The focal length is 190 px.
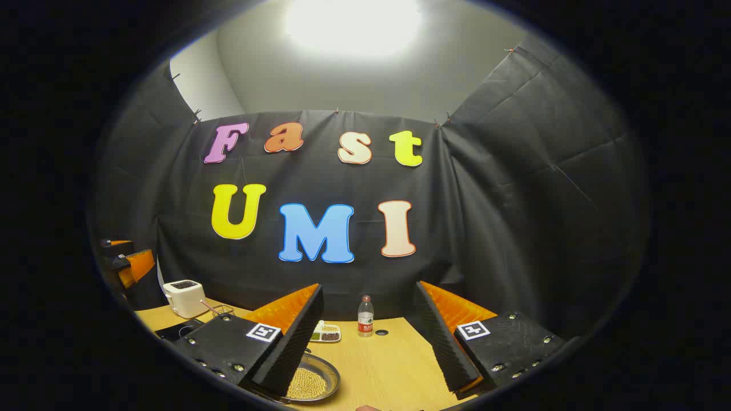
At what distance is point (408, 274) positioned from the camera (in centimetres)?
83.4

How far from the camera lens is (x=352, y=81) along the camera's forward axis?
1.808 meters

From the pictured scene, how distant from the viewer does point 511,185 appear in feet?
1.991

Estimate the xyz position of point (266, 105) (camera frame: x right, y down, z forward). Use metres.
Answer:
(-1.528, -1.790, 2.038)

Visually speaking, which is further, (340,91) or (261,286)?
(340,91)

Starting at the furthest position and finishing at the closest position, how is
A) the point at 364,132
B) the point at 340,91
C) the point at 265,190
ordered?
the point at 340,91, the point at 364,132, the point at 265,190

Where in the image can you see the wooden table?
(394, 365)

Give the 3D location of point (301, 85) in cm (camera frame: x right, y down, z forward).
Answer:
(-88.8, -189.3, 180.7)

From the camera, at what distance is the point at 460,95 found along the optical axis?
1.806 meters

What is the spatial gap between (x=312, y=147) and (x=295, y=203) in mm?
380

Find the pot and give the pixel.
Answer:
(313, 381)

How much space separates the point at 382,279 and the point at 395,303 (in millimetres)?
163

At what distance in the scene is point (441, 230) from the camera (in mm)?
898

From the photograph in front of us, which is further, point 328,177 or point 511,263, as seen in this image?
point 328,177

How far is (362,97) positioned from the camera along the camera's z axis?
211.2 cm

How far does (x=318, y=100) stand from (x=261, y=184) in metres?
2.085

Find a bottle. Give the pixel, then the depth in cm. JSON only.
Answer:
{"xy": [365, 315], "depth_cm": 60.1}

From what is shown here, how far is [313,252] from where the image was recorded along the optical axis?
32.03 inches

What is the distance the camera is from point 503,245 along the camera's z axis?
0.604 m

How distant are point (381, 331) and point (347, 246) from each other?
487 mm

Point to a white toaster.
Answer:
[184, 298]
